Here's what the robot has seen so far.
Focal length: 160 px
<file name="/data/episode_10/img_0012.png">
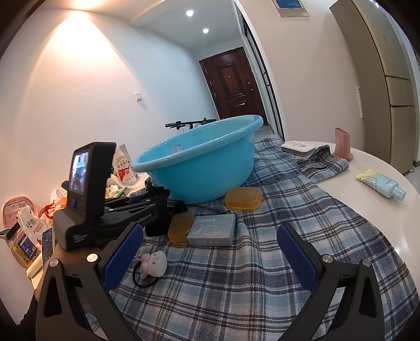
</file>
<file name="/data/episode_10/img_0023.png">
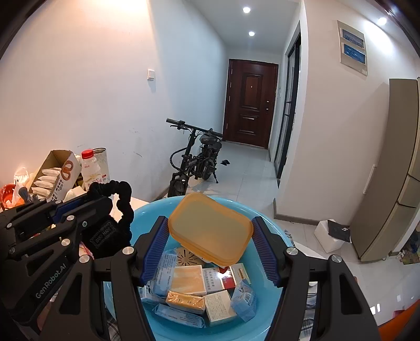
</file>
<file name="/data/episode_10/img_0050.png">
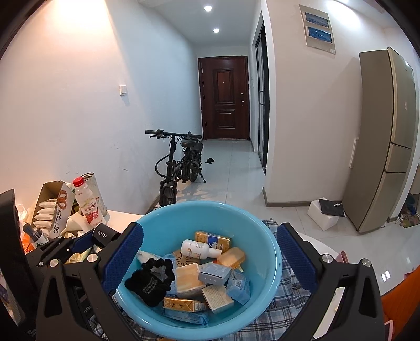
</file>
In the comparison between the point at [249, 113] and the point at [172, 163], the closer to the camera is the point at [172, 163].
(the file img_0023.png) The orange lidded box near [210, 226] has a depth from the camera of 108 millimeters.
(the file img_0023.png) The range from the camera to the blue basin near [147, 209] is 288 millimeters.
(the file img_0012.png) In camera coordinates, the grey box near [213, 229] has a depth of 213 millimeters.
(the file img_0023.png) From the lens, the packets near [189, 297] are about 172 millimeters away.
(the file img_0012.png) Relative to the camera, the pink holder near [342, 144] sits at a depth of 252 millimeters.
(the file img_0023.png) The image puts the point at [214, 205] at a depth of 117 millimeters.
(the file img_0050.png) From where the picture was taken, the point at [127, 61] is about 1006 millimeters away.
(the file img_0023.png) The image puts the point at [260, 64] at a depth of 2956 millimeters.
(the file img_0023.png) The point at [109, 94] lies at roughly 780 millimeters from the camera.
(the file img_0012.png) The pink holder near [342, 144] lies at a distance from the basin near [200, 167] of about 304 millimeters.
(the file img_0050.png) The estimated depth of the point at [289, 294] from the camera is 237 millimeters.
